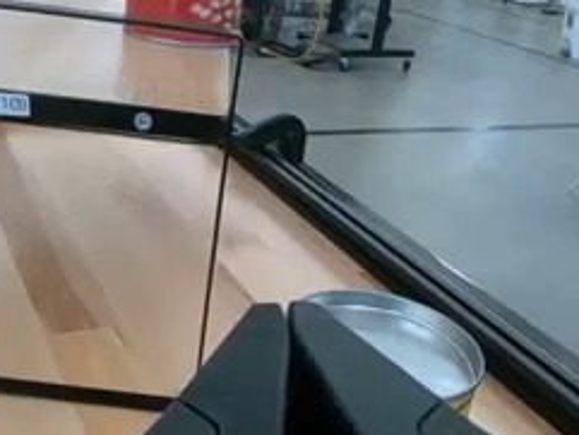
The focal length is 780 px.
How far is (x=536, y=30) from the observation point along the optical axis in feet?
18.982

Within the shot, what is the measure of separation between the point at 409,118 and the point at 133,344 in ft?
12.620

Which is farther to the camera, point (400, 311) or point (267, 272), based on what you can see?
point (267, 272)

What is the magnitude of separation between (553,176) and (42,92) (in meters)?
3.726

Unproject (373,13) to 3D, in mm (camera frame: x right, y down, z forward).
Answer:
(554, -1379, 5343)

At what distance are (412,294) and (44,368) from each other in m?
0.240

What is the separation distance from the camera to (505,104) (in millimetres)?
4703

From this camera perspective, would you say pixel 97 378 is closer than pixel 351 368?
No

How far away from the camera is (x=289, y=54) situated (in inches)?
192.71

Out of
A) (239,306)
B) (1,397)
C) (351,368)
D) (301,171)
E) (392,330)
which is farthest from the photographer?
(301,171)

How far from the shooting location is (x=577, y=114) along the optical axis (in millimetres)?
4685

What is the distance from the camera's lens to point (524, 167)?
3842 mm

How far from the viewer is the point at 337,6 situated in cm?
497.3

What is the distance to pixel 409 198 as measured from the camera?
3.247 meters

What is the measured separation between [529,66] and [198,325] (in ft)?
17.217

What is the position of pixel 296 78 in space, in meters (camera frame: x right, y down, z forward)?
(0.032, -0.829, 4.674)

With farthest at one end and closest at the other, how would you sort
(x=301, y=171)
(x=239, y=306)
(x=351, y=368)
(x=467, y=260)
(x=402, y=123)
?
(x=402, y=123)
(x=467, y=260)
(x=301, y=171)
(x=239, y=306)
(x=351, y=368)

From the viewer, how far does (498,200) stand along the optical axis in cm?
338.8

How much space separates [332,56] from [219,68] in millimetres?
4639

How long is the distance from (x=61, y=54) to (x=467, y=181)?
3.305m

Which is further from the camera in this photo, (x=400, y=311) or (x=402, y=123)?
(x=402, y=123)

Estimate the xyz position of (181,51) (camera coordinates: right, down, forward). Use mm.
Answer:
(-56, -85, 395)

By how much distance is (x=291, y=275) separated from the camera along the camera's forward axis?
52.2cm
